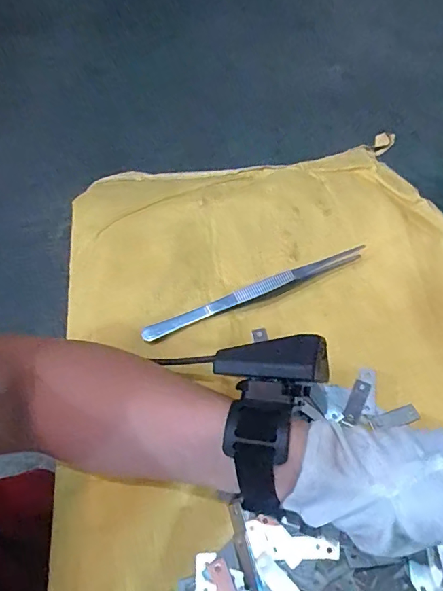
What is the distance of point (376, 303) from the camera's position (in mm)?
370

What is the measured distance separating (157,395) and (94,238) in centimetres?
19.3

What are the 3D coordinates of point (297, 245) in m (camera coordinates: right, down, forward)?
(0.067, -0.044, 0.395)

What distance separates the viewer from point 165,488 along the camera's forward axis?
30.4cm

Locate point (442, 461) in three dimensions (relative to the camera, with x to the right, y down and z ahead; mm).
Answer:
(107, 81, 219)

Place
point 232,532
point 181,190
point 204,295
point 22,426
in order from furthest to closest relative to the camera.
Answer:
point 181,190, point 204,295, point 232,532, point 22,426

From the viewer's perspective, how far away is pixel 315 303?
0.367m

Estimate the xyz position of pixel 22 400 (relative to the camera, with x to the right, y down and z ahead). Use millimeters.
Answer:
(-119, 62, 268)

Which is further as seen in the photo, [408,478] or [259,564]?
[259,564]

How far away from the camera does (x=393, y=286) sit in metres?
0.373

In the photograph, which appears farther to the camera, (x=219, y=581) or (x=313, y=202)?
(x=313, y=202)

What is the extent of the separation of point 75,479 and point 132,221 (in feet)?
0.727

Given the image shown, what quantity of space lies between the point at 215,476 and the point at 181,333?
4.99 inches

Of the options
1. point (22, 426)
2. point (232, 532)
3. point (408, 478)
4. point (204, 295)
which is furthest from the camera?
point (204, 295)

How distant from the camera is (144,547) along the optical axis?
0.285m

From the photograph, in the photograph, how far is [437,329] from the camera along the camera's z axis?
35.5 centimetres

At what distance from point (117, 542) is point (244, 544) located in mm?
82

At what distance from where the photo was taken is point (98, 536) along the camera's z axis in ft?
0.962

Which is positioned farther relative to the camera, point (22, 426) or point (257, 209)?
point (257, 209)

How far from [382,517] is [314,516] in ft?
0.127

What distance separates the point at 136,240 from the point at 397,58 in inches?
65.87

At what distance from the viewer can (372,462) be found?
8.85 inches

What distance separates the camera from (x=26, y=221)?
1193mm
